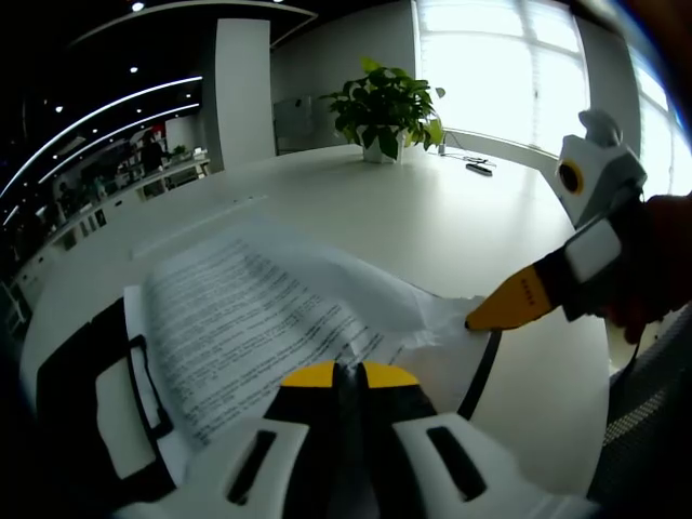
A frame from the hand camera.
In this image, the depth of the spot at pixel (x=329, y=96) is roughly 57 centimetres.
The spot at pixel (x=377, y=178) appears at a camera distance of 50 centimetres.
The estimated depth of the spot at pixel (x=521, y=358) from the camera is 12 centimetres.
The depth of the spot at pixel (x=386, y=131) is 56 centimetres.
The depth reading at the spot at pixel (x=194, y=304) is 15 centimetres.
